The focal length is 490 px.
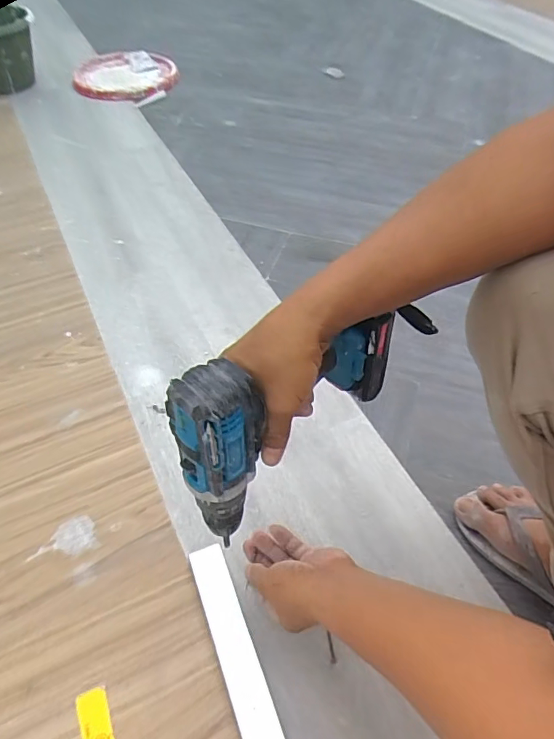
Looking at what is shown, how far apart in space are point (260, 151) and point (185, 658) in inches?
42.24

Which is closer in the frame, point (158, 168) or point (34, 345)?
point (34, 345)

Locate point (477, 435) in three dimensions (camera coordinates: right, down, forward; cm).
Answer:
(28.4, 9.4, 70.0)

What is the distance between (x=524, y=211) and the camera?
1.028 ft

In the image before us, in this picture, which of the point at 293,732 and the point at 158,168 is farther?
the point at 158,168

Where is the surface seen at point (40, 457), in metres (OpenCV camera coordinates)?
(-0.322, 0.119, 0.671)

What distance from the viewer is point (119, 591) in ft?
1.844

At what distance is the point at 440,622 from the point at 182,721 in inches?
12.19

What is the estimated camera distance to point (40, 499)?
24.96 inches

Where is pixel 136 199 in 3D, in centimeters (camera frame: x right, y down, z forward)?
(-29.4, -35.6, 103.8)

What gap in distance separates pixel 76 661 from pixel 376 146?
1.178 m

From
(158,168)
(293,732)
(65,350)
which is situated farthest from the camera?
(158,168)

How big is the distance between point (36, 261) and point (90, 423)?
405 millimetres

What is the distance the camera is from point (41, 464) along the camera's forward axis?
0.664 metres

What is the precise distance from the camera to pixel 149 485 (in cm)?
64.9

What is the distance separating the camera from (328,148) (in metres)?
1.177

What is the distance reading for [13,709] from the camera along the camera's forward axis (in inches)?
19.40

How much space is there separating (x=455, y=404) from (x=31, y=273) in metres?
0.770

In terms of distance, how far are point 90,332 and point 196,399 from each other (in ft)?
1.767

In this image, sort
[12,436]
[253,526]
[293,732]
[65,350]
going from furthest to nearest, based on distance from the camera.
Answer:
1. [65,350]
2. [12,436]
3. [253,526]
4. [293,732]

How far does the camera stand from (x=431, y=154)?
1191mm

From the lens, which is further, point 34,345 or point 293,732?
point 34,345

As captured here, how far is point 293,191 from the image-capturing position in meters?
1.087
